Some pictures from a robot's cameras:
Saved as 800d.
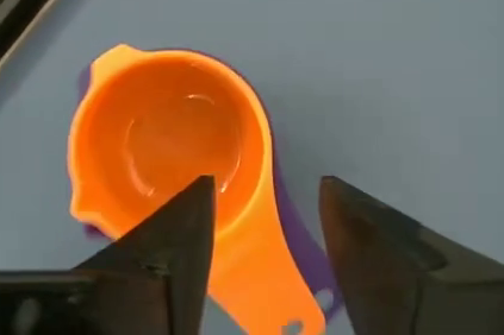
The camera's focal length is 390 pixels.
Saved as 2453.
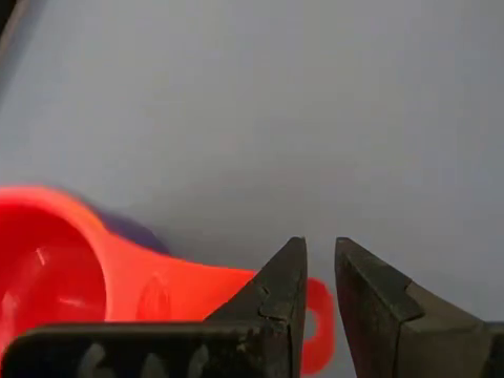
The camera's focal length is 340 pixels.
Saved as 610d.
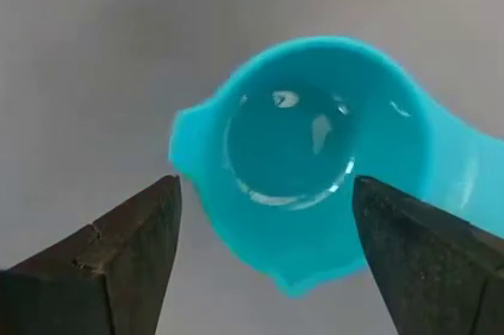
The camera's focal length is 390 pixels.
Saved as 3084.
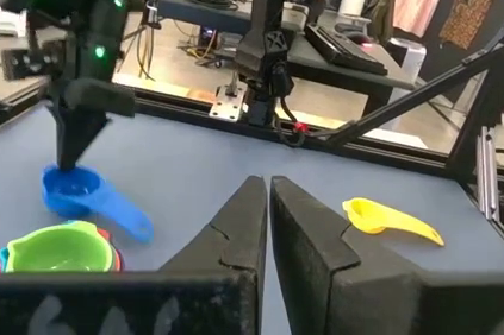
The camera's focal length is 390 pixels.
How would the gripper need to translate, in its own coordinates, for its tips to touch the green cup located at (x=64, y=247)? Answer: left by 0.146 m, down by 0.142 m, forward by 0.158 m
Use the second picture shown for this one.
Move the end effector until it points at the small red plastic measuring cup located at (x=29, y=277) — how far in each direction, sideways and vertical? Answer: left by 0.121 m, down by 0.028 m
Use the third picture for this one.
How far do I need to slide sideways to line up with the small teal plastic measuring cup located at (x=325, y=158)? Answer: right by 0.027 m
